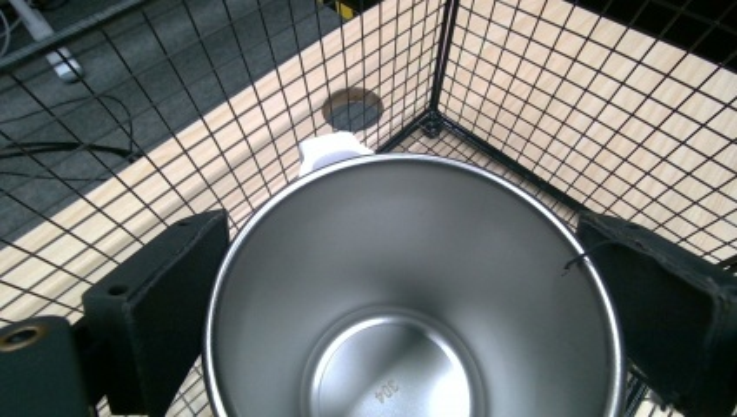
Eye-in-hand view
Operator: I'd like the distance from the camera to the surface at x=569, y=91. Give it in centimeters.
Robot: 32 centimeters
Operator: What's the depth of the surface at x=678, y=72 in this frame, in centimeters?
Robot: 33 centimeters
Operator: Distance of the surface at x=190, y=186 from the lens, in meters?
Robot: 0.27 meters
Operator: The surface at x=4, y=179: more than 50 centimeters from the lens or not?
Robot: yes
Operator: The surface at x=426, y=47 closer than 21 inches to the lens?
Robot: yes
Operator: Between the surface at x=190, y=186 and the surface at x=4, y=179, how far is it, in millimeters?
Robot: 1216 millimeters
